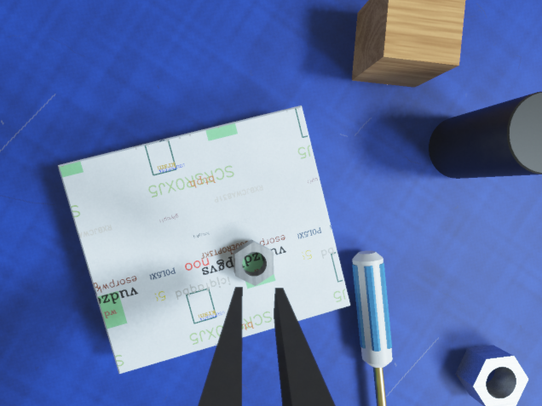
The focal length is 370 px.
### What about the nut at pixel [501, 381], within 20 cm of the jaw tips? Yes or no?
Yes

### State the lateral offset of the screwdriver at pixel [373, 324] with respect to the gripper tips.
5.6 cm right

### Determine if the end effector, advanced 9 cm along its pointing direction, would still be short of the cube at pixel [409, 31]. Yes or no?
No

